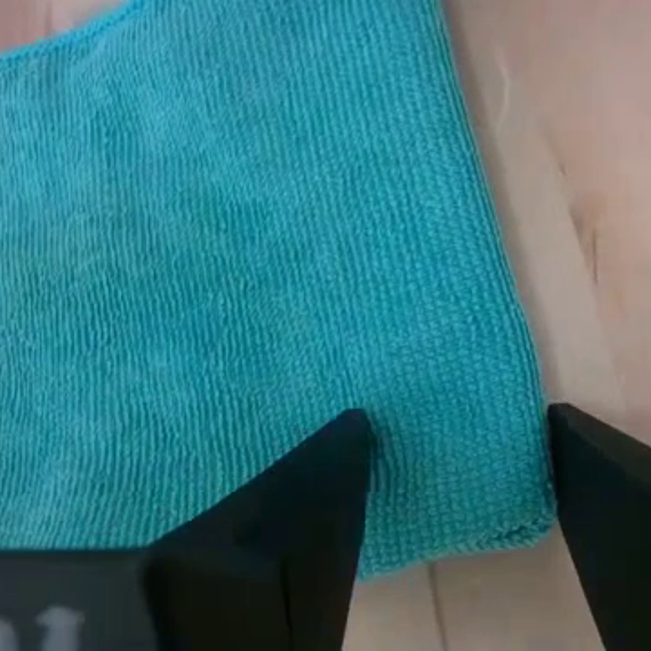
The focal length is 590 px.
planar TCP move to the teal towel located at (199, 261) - 53 mm left, then 27 mm up.
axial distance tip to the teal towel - 27 mm.
